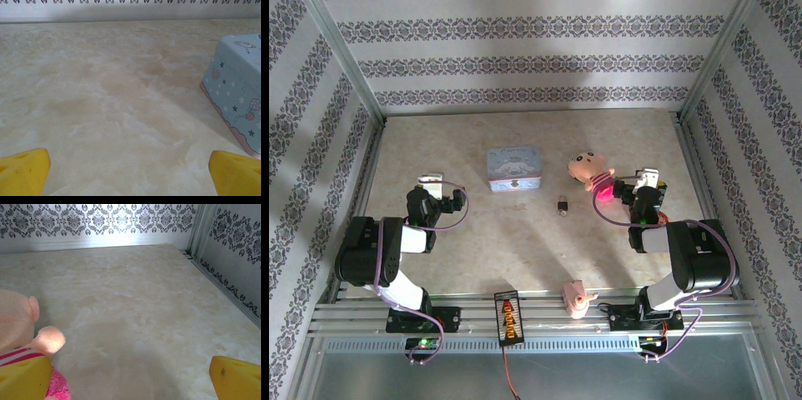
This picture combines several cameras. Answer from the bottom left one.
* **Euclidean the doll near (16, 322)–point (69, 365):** 3 in
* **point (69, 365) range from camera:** 8 in
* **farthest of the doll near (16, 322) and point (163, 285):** point (163, 285)
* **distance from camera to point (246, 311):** 13 in
